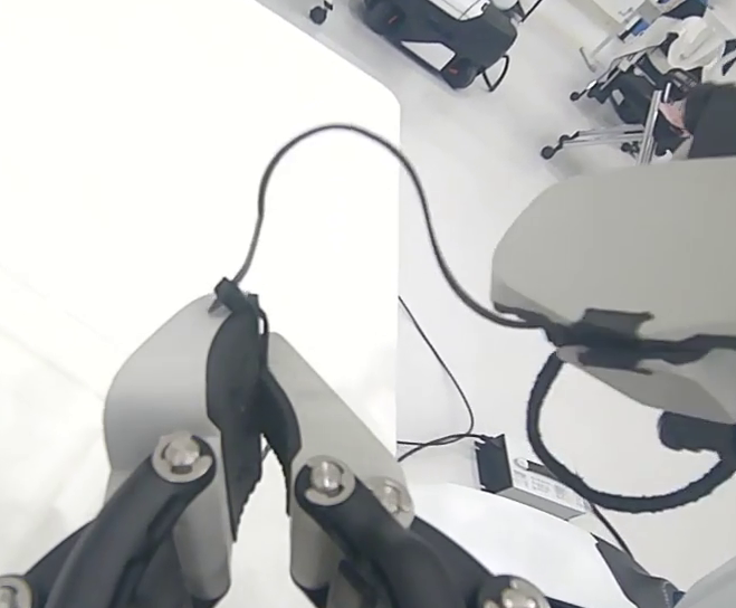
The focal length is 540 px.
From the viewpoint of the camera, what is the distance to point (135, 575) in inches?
2.56

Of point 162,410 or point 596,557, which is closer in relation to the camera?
point 162,410

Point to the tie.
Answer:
(323, 129)

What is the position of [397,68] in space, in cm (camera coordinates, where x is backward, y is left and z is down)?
(-242.3, -11.8, -101.6)

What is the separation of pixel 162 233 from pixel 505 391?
1386mm

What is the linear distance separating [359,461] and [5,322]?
0.738ft

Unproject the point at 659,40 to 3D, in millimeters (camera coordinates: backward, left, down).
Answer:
(-3239, -1564, -1428)

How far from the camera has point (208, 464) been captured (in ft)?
0.259

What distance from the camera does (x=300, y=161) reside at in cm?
46.8

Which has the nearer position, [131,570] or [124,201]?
[131,570]

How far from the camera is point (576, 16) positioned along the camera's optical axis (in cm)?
506.0

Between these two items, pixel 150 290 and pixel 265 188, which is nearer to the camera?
pixel 150 290

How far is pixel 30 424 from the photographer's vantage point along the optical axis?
0.709ft

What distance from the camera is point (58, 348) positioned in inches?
9.61

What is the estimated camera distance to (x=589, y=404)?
1803 mm

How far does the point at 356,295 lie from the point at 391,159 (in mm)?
208

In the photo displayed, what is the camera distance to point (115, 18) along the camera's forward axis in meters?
0.424

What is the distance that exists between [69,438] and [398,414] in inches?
43.18
